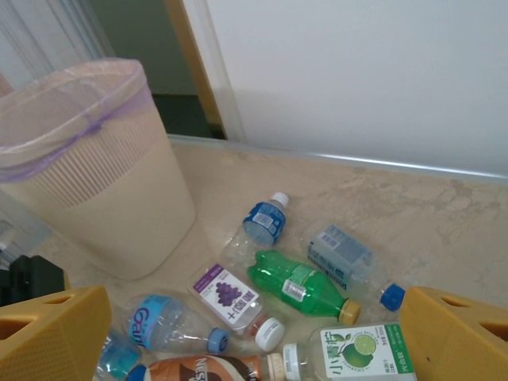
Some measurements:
To center on the lime-labelled bottle at (x=371, y=352), the arm must translate right.
The green bottle at (x=300, y=286) lies roughly 0.333 meters from the fingertips.
To point right at the blue cap at (x=217, y=339), I need to shift 0.047 meters left and 0.281 meters down.
The remaining forward travel before the fingers are even with the lime-labelled bottle at (x=371, y=352) is 0.161 meters.
